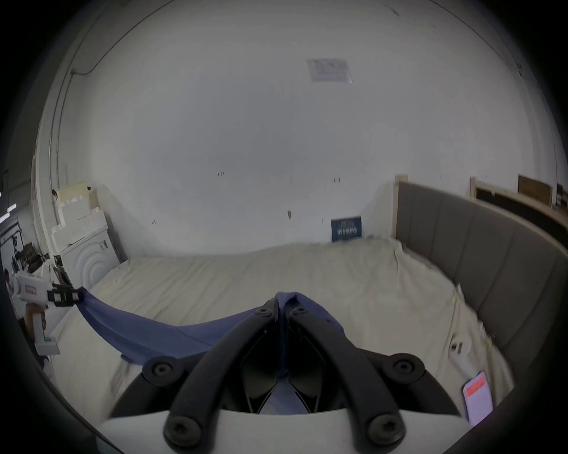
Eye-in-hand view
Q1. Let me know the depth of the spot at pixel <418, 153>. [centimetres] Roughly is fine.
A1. 72 cm

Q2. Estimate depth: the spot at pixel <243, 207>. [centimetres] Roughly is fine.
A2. 90 cm

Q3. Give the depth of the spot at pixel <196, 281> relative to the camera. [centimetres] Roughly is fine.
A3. 69 cm

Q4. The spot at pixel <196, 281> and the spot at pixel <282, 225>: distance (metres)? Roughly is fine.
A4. 0.53 m

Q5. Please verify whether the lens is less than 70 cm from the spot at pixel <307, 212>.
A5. no

